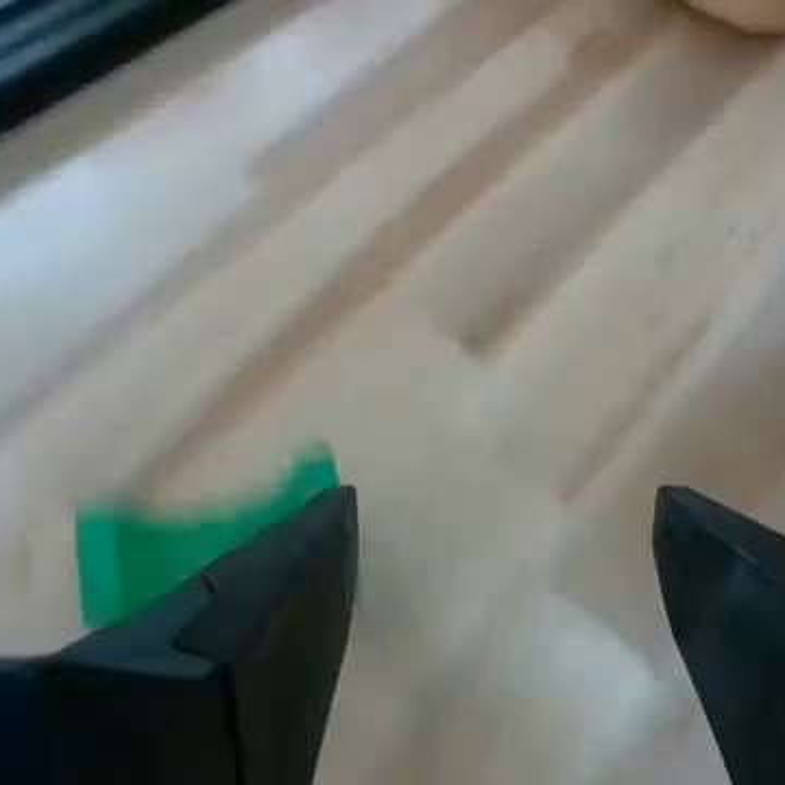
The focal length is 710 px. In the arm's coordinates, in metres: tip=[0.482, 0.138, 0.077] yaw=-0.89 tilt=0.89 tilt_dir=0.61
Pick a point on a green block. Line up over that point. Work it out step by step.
Green block: pixel (184, 541)
Where the gripper would land: (466, 636)
Offset right in the image ≈ -0.068 m
Offset up in the image ≈ 0.016 m
Image right, in the arm's axes = (cos(yaw), sin(yaw)) = (cos(-0.89), sin(-0.89)) = (0.629, -0.777)
Image up, in the arm's axes = (-sin(yaw), cos(yaw)) = (0.777, 0.629)
Move = offset right * image right + offset up * image up = -0.068 * (0.629, -0.777) + 0.016 * (0.777, 0.629) = (-0.030, 0.063) m
Target = tip + move = (0.482, 0.138) + (-0.030, 0.063) = (0.452, 0.201) m
Length of the move = sqrt((-0.030)^2 + 0.063^2) = 0.070 m
Lined up to begin with (within 0.02 m)? 0.070 >= 0.02, so no
